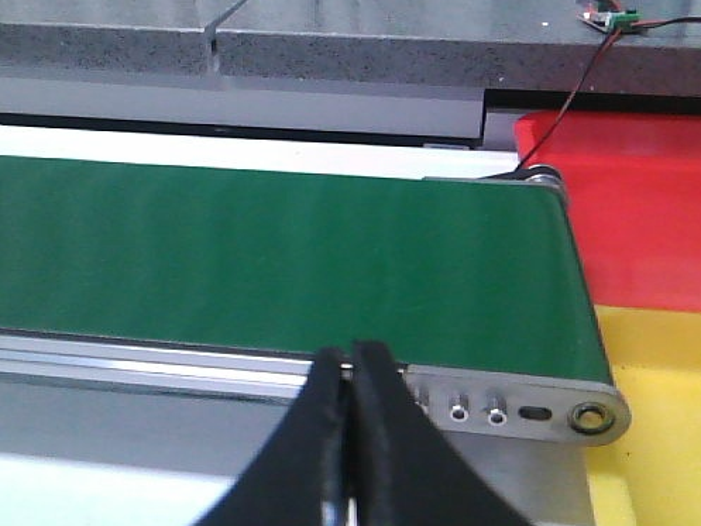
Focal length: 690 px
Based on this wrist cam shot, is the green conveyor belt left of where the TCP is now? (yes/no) no
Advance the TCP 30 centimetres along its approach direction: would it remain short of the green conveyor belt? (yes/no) no
